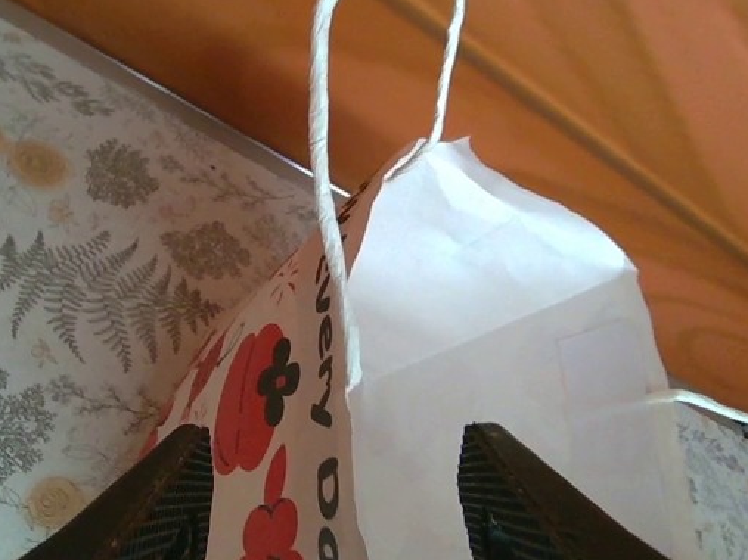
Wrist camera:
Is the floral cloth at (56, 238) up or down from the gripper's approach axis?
down
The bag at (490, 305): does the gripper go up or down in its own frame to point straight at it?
down
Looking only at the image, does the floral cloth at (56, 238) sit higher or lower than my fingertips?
higher
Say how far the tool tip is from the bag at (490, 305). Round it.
24 cm
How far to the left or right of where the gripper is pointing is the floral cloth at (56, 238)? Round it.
left by 19 cm
